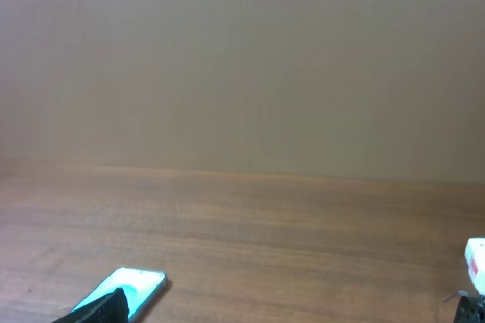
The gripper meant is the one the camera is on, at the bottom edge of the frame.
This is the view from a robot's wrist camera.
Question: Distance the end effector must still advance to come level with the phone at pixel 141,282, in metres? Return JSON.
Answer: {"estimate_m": 0.222}

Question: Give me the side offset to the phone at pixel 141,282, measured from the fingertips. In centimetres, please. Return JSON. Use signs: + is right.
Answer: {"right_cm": -16.8}

